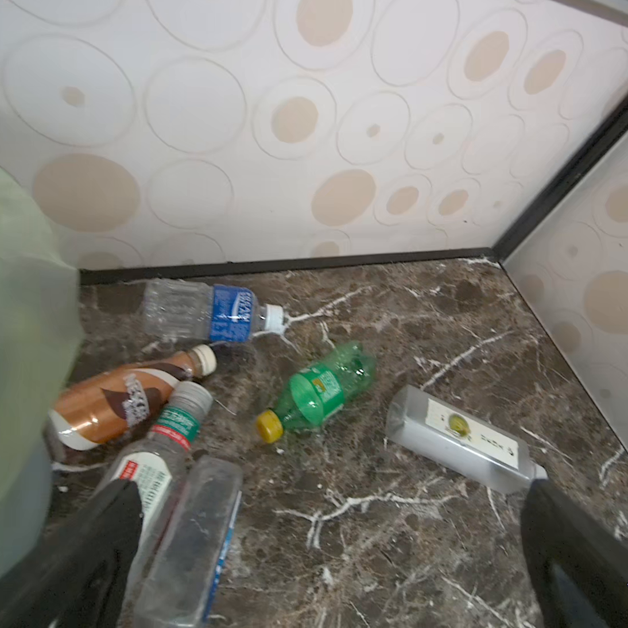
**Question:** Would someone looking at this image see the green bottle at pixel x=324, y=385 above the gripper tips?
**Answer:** Yes.

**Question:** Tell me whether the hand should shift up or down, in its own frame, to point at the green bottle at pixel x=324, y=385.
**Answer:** Down.

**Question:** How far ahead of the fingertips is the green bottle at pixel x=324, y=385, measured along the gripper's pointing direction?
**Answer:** Approx. 27.8 cm.

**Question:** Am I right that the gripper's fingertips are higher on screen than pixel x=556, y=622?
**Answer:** Yes.

